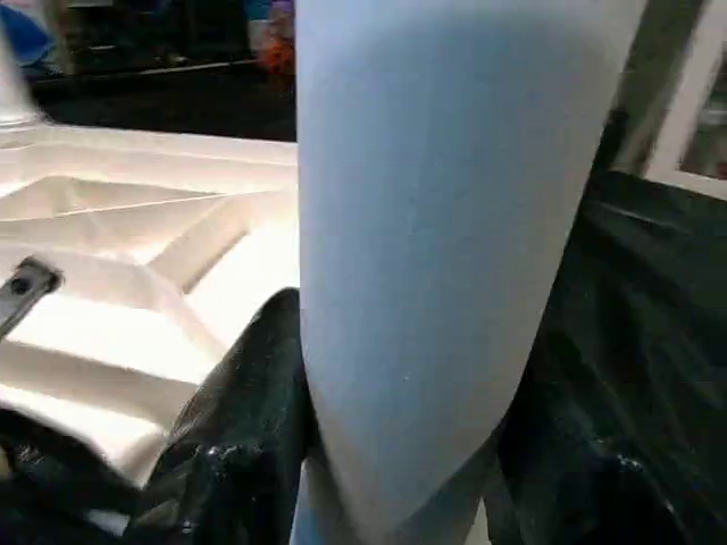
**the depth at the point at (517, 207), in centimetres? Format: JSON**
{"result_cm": 5.0}

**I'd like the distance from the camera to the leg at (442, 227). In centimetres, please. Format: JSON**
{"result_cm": 5.0}

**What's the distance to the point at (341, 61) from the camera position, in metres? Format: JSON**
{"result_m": 0.046}

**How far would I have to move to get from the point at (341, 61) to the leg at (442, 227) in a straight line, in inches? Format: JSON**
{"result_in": 0.8}

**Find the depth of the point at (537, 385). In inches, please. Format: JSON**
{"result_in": 2.7}

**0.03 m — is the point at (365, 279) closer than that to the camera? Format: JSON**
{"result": false}

